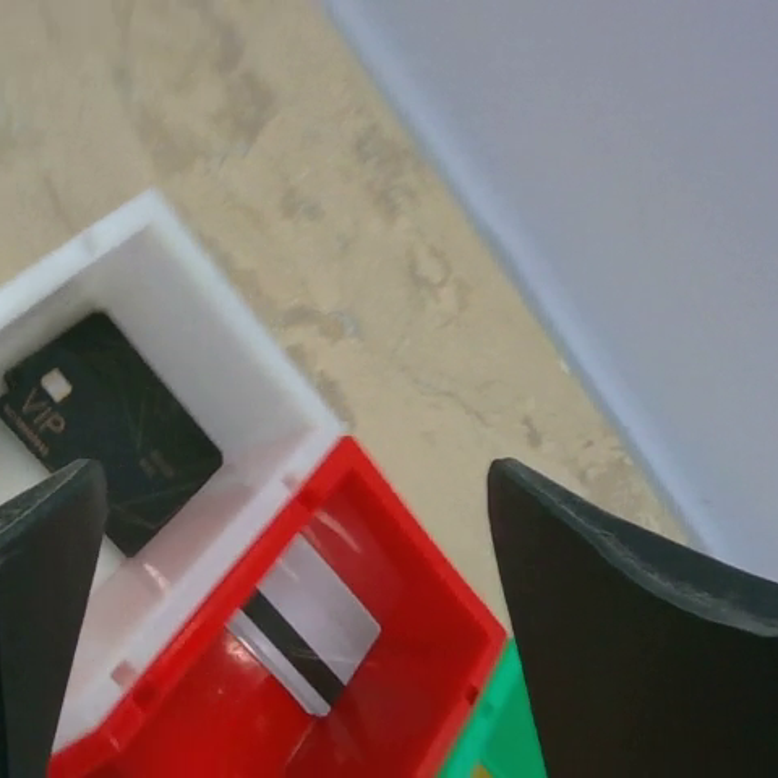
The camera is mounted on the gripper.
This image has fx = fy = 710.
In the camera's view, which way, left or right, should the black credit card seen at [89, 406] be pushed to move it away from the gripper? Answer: Left
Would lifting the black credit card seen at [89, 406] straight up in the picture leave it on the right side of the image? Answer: No
